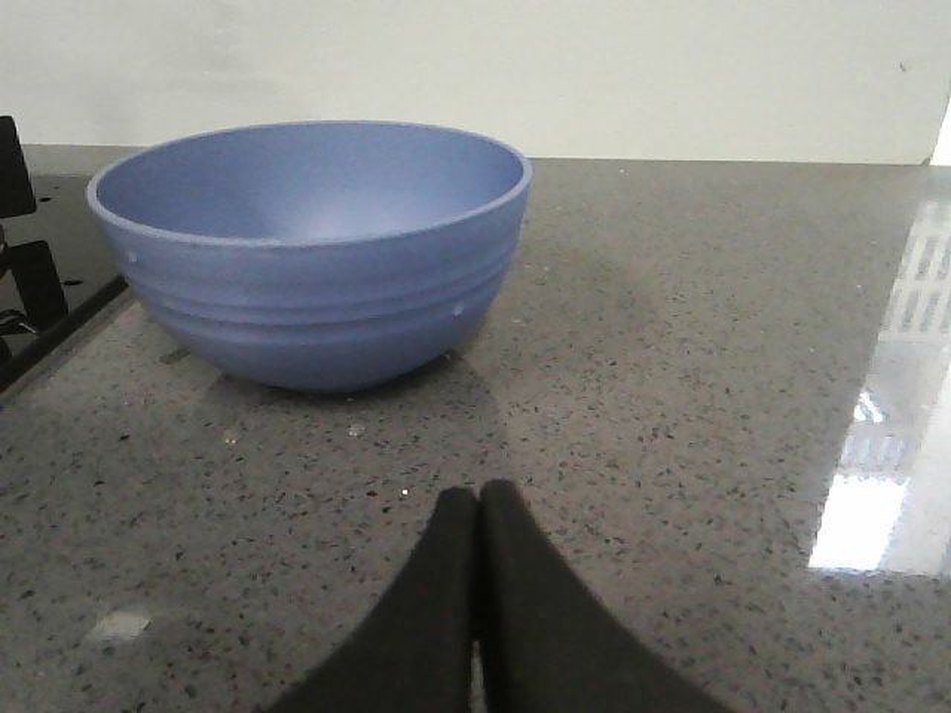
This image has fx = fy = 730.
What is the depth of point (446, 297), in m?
0.223
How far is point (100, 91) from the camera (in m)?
0.560
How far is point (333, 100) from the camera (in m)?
0.556
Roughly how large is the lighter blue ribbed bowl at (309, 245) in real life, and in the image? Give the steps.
Actual size ≈ 12.1 cm
Edge pixels: (118, 256), (511, 256)
Size in the image = 511 - 118 = 393 px
